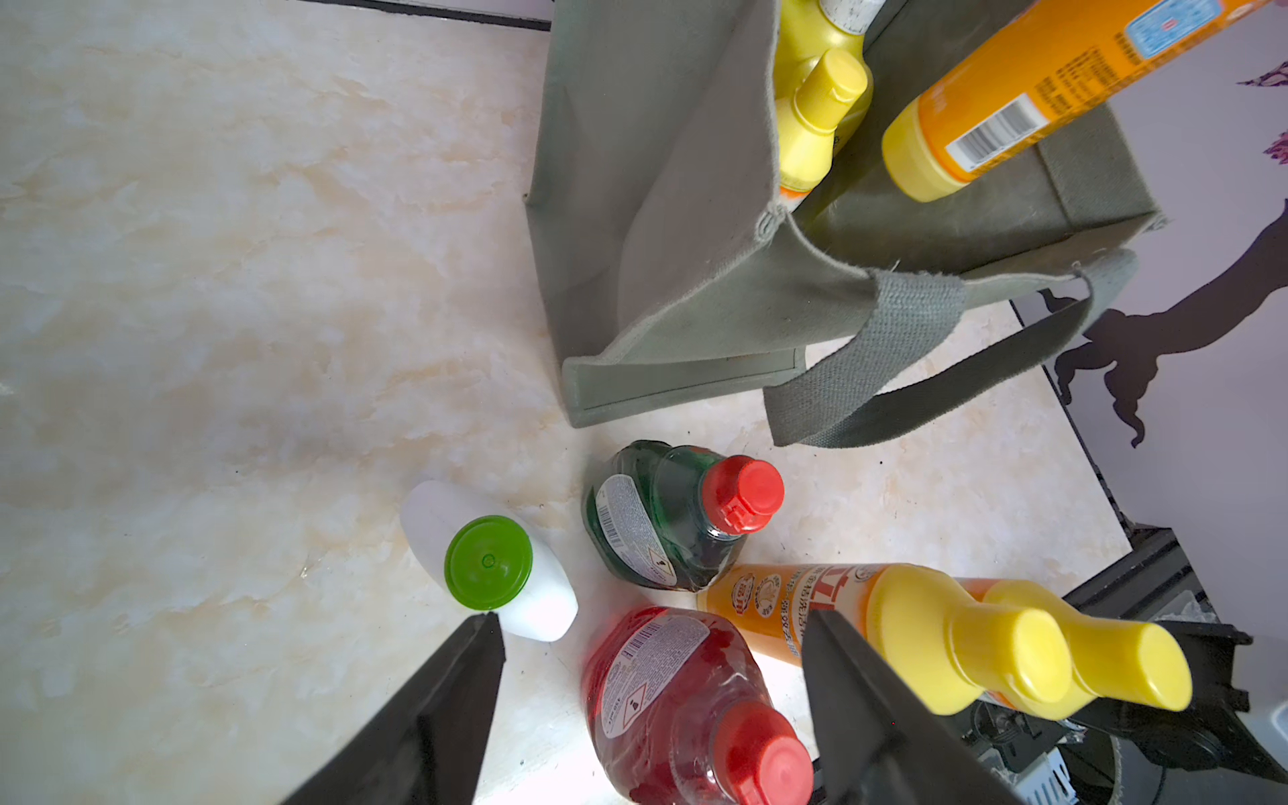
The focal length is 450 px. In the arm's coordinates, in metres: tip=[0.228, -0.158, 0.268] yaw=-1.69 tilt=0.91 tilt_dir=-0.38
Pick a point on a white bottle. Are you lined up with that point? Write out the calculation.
White bottle: pixel (471, 543)
Spot straight below the gripper: (570, 614)
Error right in the image ≈ -0.041 m
Error up in the image ≈ 0.022 m
Image right, in the arm's axes = (cos(yaw), sin(yaw)) = (cos(-1.69), sin(-1.69)) = (-0.119, -0.993)
Image up, in the arm's axes = (-sin(yaw), cos(yaw)) = (0.993, -0.119)
Move = error right × image right + error up × image up = -0.041 × (-0.119, -0.993) + 0.022 × (0.993, -0.119) = (0.027, 0.038) m
Target = tip + move = (0.228, -0.158) + (0.027, 0.038) = (0.255, -0.120) m
Distance to move = √(0.027² + 0.038²) = 0.047 m
Lined up (within 0.02 m)? 0.047 ≥ 0.02, so no
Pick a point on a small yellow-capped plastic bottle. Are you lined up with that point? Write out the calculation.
Small yellow-capped plastic bottle: pixel (1129, 658)
Spot straight below the gripper: (570, 614)
Error right in the image ≈ 0.202 m
Error up in the image ≈ -0.016 m
Image right, in the arm's axes = (cos(yaw), sin(yaw)) = (cos(-1.69), sin(-1.69)) = (-0.119, -0.993)
Image up, in the arm's axes = (-sin(yaw), cos(yaw)) = (0.993, -0.119)
Move = error right × image right + error up × image up = 0.202 × (-0.119, -0.993) + (-0.016) × (0.993, -0.119) = (-0.040, -0.199) m
Target = tip + move = (0.228, -0.158) + (-0.040, -0.199) = (0.188, -0.357) m
Distance to move = √((-0.040)² + (-0.199)²) = 0.203 m
Lined up (within 0.02 m)? 0.203 ≥ 0.02, so no
